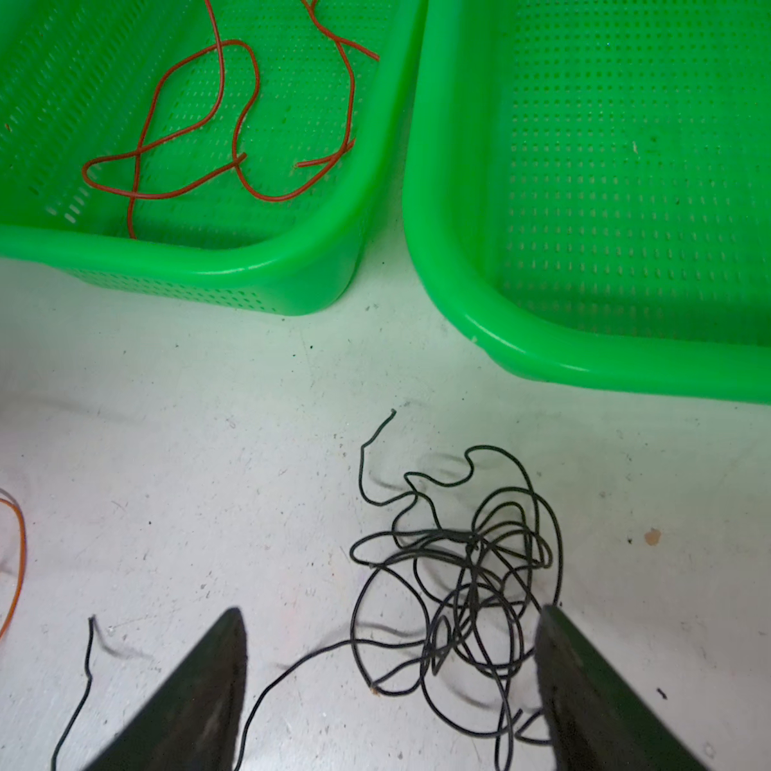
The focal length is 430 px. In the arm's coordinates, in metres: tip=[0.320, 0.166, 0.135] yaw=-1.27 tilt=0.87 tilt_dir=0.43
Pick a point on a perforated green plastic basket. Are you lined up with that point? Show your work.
Perforated green plastic basket: pixel (714, 196)
Spot straight below the gripper: (417, 600)
Offset right in the picture ≈ 0.179 m
Offset up in the picture ≈ 0.198 m
Picture right, in the arm's axes = (cos(yaw), sin(yaw)) = (cos(-1.27), sin(-1.27)) = (0.296, -0.955)
Picture up, in the arm's axes = (-sin(yaw), cos(yaw)) = (0.955, 0.296)
Move = offset right * picture right + offset up * picture up = 0.179 * (0.296, -0.955) + 0.198 * (0.955, 0.296) = (0.242, -0.112) m
Target = tip + move = (0.320, 0.166) + (0.242, -0.112) = (0.562, 0.054) m
Distance to move = sqrt(0.242^2 + (-0.112)^2) = 0.267 m
Lined up (within 0.02 m)? 0.267 >= 0.02, so no
